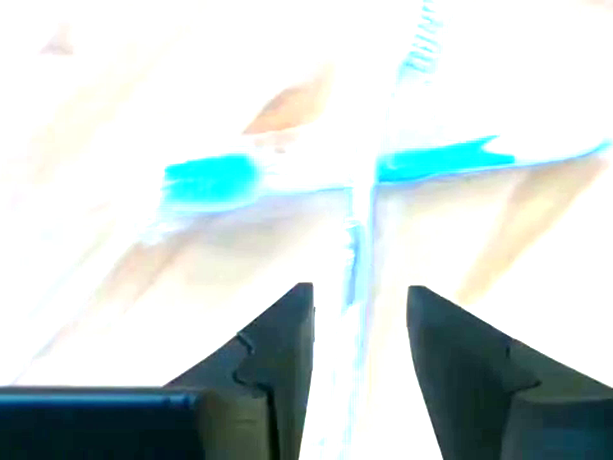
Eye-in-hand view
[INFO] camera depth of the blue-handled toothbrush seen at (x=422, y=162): 14 centimetres
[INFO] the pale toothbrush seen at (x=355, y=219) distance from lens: 15 centimetres
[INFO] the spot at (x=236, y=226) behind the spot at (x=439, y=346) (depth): 6 centimetres
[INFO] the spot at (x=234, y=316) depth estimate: 14 centimetres
